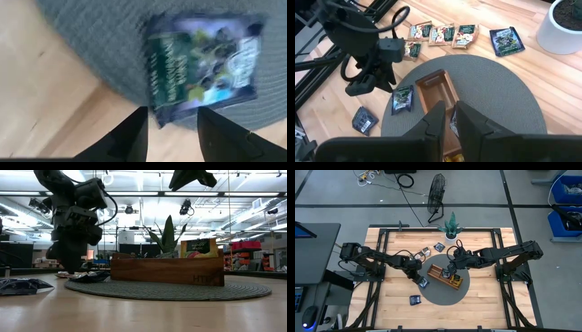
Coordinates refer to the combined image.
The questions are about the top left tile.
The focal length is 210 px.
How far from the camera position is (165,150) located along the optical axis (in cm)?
14.3

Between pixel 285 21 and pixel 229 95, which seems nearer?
pixel 229 95

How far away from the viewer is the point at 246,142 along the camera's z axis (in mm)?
66

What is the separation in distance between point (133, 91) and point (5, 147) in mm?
65

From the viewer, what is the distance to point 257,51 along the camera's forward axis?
124 millimetres

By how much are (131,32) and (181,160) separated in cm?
10.0

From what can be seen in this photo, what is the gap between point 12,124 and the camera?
0.10 m

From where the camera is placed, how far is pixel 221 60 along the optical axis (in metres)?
0.12

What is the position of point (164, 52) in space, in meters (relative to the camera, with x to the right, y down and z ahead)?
(0.011, -0.015, 0.113)

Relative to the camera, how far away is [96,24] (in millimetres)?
99

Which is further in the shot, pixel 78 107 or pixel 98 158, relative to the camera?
pixel 78 107

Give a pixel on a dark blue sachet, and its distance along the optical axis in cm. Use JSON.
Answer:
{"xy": [201, 67], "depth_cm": 12.1}

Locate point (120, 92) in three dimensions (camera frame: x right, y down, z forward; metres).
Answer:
(-0.012, 0.006, 0.115)

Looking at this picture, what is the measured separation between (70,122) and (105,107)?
1.9cm

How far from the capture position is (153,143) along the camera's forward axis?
137mm

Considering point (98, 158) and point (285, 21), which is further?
point (285, 21)

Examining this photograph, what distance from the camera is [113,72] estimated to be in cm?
10.9

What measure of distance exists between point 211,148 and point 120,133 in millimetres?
38
